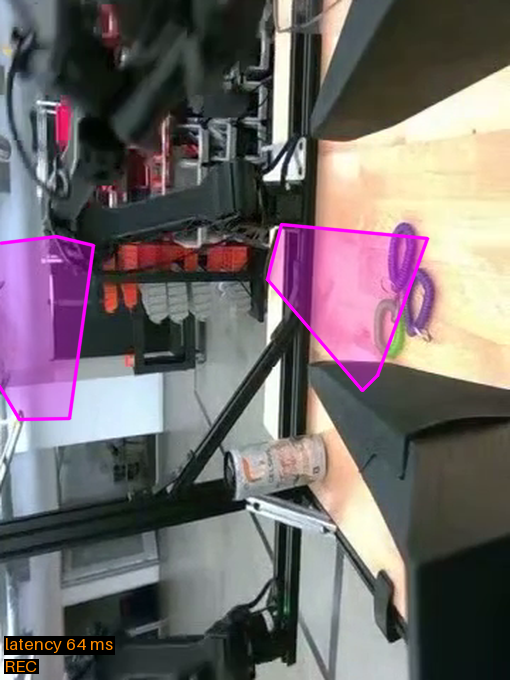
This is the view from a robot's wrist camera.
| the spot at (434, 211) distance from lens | 18 inches |
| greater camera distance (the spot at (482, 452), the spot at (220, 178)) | the spot at (220, 178) |
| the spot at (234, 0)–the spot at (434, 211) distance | 10 inches |
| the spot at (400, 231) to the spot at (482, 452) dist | 19 inches |
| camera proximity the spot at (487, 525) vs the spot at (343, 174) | the spot at (487, 525) |
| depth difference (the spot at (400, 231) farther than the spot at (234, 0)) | 7 inches |
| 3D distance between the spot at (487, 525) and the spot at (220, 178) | 24 inches |
